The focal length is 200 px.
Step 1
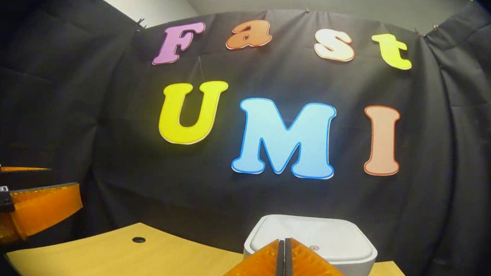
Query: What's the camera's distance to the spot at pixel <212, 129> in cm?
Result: about 70.2 centimetres
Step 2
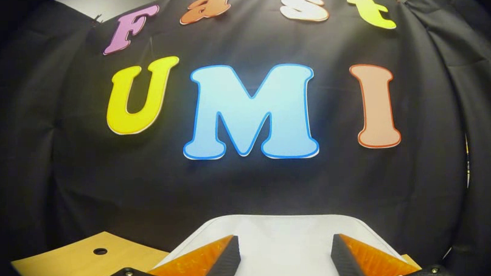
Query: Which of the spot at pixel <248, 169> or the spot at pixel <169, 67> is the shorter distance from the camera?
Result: the spot at pixel <248, 169>
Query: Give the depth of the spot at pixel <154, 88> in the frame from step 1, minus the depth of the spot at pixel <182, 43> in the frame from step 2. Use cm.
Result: 21.1 centimetres
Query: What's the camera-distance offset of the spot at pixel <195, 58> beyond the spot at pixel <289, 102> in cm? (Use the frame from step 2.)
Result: about 8.0 centimetres
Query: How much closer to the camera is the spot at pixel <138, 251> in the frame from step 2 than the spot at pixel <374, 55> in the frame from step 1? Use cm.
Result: 19.5 centimetres
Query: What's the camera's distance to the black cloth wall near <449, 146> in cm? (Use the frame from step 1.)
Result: about 46.7 centimetres
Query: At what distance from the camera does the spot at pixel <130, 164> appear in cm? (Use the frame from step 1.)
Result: about 75.4 centimetres
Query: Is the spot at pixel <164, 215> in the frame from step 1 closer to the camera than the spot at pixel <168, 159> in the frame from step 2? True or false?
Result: false
